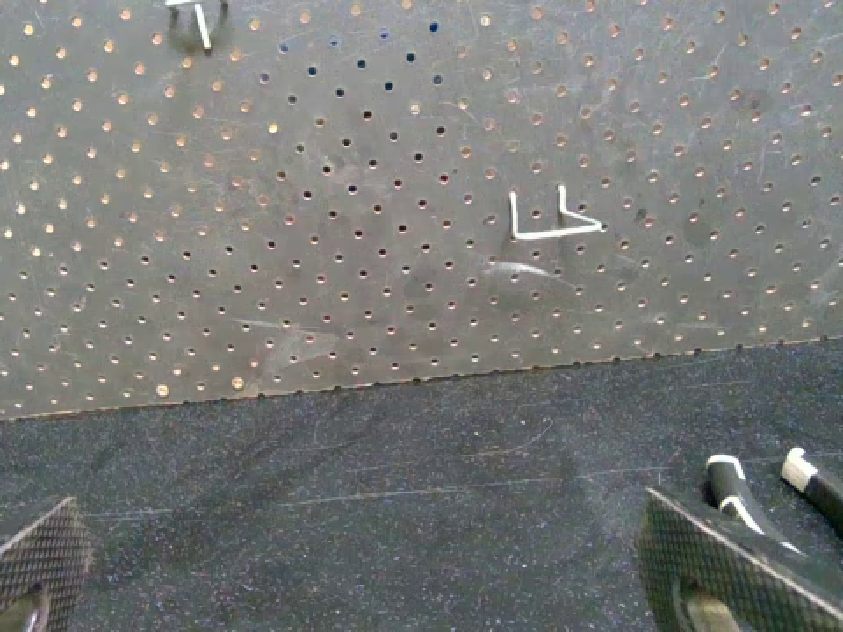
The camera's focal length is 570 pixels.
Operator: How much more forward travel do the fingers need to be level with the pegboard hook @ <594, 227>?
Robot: About 252mm.
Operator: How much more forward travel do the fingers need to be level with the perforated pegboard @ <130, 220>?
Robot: About 244mm.
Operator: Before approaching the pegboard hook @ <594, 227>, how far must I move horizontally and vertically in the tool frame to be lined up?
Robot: Right 126mm and down 25mm.
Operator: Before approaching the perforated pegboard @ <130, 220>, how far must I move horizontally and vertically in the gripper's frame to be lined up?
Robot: Left 143mm and down 24mm.
